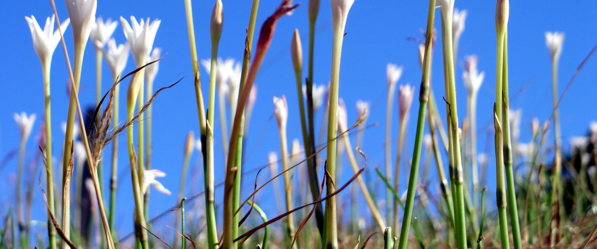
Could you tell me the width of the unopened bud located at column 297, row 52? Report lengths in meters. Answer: 0.008 meters
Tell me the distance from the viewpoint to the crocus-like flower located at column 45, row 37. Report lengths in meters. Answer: 0.441 meters
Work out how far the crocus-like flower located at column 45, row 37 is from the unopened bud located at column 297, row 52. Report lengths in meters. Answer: 0.174 meters
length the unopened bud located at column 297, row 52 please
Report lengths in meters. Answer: 0.031 meters
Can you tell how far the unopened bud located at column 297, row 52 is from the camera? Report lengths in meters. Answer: 0.457 meters
